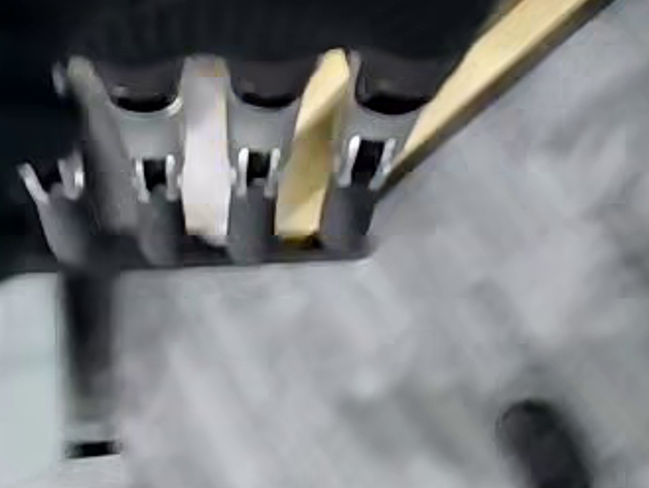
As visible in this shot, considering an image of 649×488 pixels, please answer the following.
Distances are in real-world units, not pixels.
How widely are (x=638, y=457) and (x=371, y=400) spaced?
0.892 feet

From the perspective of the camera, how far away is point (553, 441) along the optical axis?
625 mm

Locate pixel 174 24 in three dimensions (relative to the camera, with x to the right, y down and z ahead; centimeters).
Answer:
(-1.8, -2.6, 8.0)

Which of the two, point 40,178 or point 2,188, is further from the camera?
point 40,178

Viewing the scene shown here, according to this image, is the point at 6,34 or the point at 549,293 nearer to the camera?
the point at 6,34

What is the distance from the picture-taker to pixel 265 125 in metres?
0.148

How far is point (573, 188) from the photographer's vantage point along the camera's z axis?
68.1 centimetres

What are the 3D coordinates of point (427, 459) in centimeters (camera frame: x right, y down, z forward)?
(12.0, 24.9, 72.1)

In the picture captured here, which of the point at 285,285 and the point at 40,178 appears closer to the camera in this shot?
the point at 40,178

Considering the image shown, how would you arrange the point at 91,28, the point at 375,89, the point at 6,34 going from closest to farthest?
the point at 6,34
the point at 91,28
the point at 375,89

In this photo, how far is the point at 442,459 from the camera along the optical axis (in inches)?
28.09

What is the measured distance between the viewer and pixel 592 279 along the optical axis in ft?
2.168

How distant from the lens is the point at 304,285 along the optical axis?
0.807m

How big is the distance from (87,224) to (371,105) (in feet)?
0.260

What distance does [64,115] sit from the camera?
0.203 ft

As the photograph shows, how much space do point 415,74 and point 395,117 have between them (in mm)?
24

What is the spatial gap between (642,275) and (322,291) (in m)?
0.331

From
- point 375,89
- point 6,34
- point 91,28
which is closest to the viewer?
point 6,34

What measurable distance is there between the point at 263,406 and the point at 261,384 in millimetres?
30

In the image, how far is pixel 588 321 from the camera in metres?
0.657

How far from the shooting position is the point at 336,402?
78.0cm

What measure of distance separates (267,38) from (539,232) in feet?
2.124

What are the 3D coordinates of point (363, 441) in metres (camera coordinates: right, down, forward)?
(0.051, 0.243, 0.761)
